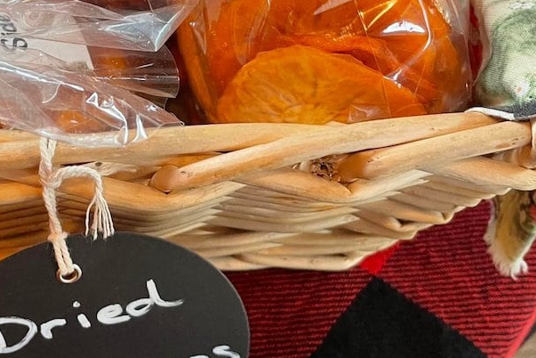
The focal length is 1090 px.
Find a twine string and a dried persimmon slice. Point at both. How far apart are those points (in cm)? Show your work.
Twine string: pixel (52, 208), depth ~ 29.2 cm
Dried persimmon slice: pixel (311, 90), depth ~ 33.4 cm
Gap across the image ~ 8.2 cm
Depth gap = 33.4 - 29.2 = 4.2 cm
Total distance = sqrt(gap across the image**2 + depth gap**2) = sqrt(8.2**2 + 4.2**2) = 9.2 cm
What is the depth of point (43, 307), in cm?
30.9
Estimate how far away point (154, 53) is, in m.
0.358
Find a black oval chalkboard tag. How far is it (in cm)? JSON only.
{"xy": [85, 350], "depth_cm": 31.8}
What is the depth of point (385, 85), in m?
0.333
